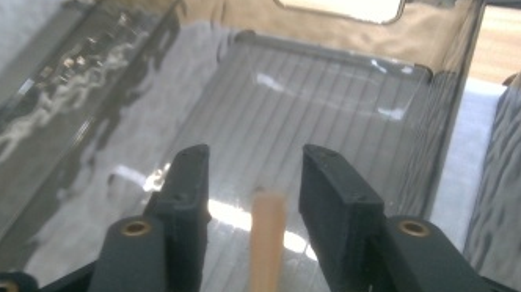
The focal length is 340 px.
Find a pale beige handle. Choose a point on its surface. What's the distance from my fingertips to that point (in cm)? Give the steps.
Where the fingertips would meet: pixel (252, 169), depth ~ 11.2 cm
Pale beige handle: pixel (269, 209), depth ~ 20.6 cm
Forward = object depth - fingertip depth = 20.6 - 11.2 = 9.4 cm
Right of the fingertips ~ 1.8 cm
Down from the fingertips ~ 3.0 cm
Distance = sqrt(forward**2 + right**2 + down**2) = sqrt(9.4**2 + 1.8**2 + 3.0**2) = 10.0 cm
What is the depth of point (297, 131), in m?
0.23
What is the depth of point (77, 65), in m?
0.21
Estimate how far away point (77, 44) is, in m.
0.21
